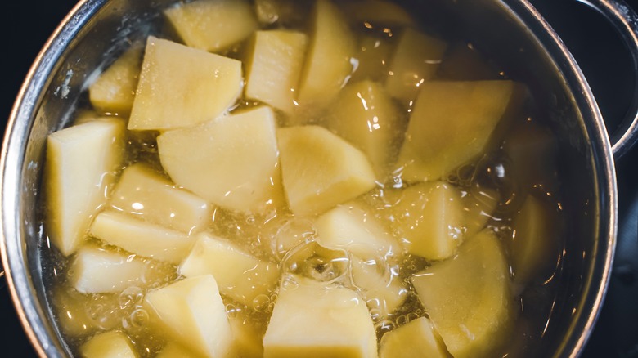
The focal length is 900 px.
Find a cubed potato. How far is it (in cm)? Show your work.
Pixel: (80, 176)
Edges: (57, 247), (98, 119)
Size in pixels = √((98 - 57)² + (247 - 119)²) = 134 px
Physical size ≈ 4.3 cm
Depth = focal length · physical size / size in pixels = 900 · 4.3 / 134 = 28.9 cm
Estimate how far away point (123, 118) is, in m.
0.306
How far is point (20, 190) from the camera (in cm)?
27.5
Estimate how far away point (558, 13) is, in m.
0.326
